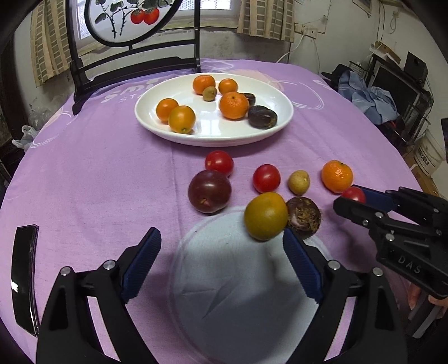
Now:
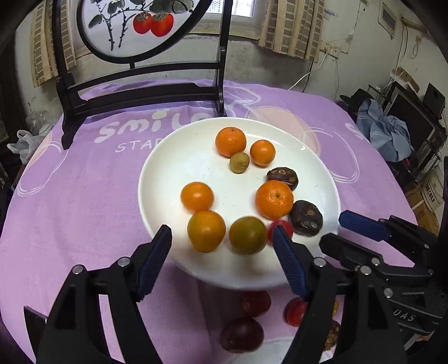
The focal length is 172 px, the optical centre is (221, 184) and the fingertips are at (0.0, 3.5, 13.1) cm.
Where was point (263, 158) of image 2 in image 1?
[227, 88]
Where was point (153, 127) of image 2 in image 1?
[147, 87]
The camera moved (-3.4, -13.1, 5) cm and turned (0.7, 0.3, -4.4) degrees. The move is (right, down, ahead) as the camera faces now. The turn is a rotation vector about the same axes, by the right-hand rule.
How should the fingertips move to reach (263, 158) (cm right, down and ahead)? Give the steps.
Same point in image 1: (227, 88)
Lens distortion: too large to triangulate
Depth: about 23.0 cm
Right of the camera = (x - centre x) * depth / focal length = (263 - 221) * 23.0 / 172 = 5.6 cm
Down from the camera = (y - centre y) * depth / focal length = (158 - 184) * 23.0 / 172 = -3.5 cm
From the fingertips = (right, down, depth) - fingertips = (5.6, -3.5, 23.0) - (0.0, 3.5, 13.1) = (5.6, -7.0, 9.9) cm
Is that point where the fingertips would close? no
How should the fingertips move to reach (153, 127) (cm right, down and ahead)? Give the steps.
Same point in image 1: (147, 87)
Lens distortion: too large to triangulate
Depth: about 28.1 cm
Right of the camera: about -12.3 cm
Down from the camera: about -10.3 cm
From the fingertips = (right, down, depth) - fingertips = (-12.3, -10.3, 28.1) - (0.0, 3.5, 13.1) = (-12.3, -13.8, 15.0) cm
Is that point where the fingertips would close? no
